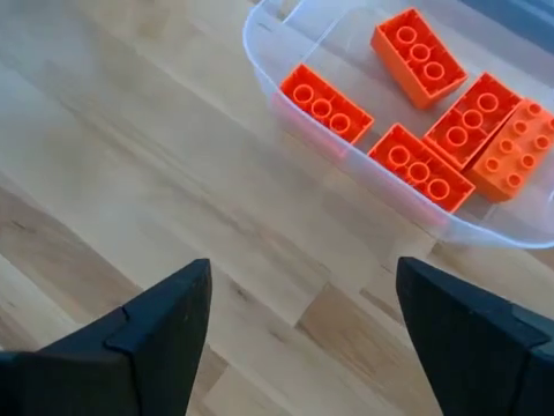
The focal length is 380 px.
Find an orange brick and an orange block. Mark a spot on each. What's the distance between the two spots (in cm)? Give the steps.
Orange brick: pixel (521, 146), depth ~ 24.8 cm
Orange block: pixel (425, 69), depth ~ 25.6 cm
Difference in the image plane ~ 8.1 cm
Depth difference = 25.6 - 24.8 = 0.8 cm
Straight-line distance = sqrt(difference in the image plane**2 + depth difference**2) = sqrt(8.1**2 + 0.8**2) = 8.1 cm
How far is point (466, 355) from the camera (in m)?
0.074
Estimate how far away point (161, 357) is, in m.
0.071
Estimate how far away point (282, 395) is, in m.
0.243
